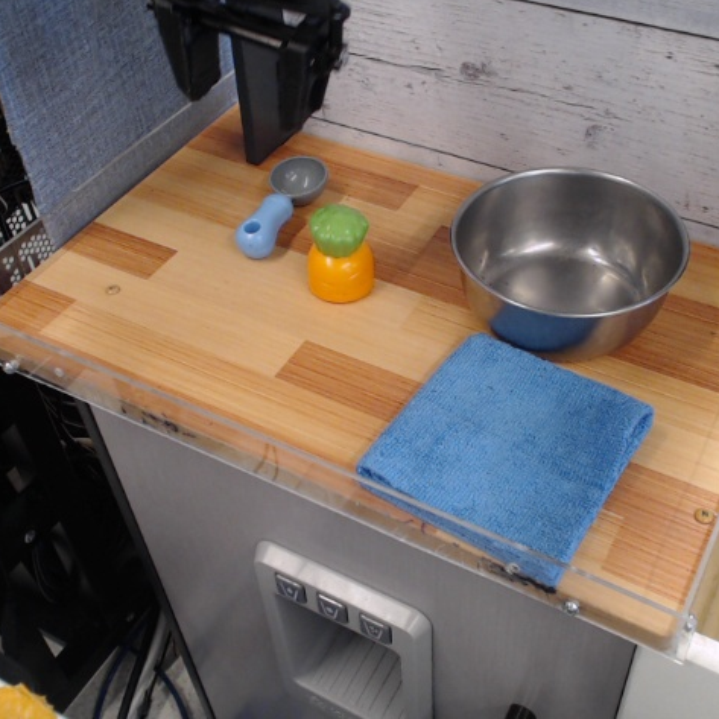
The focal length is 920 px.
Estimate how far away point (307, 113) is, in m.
0.441
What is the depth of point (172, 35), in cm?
43.8
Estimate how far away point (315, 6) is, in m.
0.407
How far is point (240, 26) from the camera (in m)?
0.430
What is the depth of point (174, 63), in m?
0.450
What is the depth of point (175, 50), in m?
0.444
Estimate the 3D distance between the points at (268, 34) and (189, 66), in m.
0.049
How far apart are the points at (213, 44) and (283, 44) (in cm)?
5.7
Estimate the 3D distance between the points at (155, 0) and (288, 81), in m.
0.072
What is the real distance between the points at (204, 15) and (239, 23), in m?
0.019
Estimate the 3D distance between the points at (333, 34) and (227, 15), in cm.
5.5
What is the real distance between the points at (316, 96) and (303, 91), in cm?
2.9
